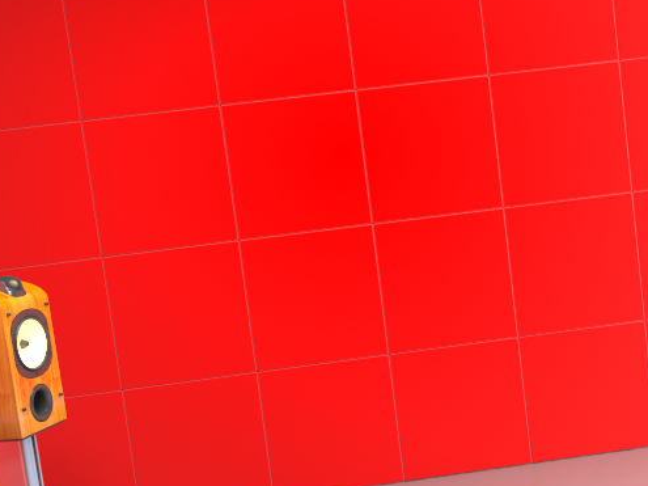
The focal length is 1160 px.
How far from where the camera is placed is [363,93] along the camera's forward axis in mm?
4333

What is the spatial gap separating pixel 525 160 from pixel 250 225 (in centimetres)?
106

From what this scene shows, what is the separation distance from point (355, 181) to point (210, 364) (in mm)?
876

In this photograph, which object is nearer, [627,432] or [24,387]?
[24,387]

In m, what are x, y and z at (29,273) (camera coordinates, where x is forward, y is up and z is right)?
(4.40, -0.11, -1.07)

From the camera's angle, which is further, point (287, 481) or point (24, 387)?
point (287, 481)

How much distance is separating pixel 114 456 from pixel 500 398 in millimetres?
1469

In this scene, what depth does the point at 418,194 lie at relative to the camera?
4.36 m

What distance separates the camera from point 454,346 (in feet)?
14.4

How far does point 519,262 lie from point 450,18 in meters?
0.95

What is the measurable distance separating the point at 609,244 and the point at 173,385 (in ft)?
5.68

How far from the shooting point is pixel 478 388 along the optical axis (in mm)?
4406

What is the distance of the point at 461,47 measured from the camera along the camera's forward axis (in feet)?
14.1

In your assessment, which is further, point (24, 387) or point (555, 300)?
point (555, 300)

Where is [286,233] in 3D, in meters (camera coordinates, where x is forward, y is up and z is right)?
(4.38, 0.03, -0.14)

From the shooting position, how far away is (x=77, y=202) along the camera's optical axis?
438 cm

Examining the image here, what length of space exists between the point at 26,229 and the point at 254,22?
3.68ft

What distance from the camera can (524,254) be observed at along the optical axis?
14.3 ft

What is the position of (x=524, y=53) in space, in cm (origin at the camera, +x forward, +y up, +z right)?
(431, 71, 75)

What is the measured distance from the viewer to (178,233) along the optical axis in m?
4.38

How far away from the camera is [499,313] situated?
439 centimetres
